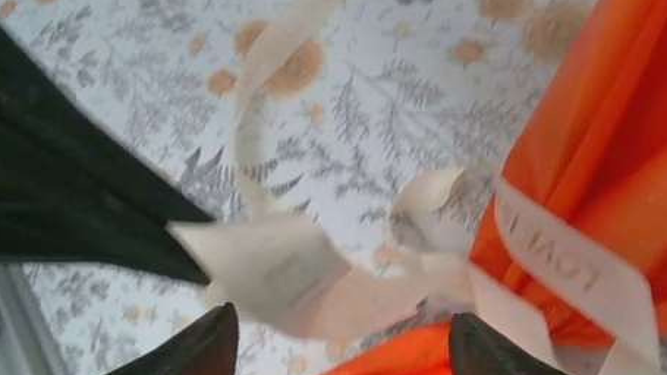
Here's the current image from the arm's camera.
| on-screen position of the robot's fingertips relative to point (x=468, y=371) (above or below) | Above |
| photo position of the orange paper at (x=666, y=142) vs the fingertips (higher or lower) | Higher |
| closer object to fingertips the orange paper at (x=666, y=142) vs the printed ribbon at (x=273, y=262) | The printed ribbon |
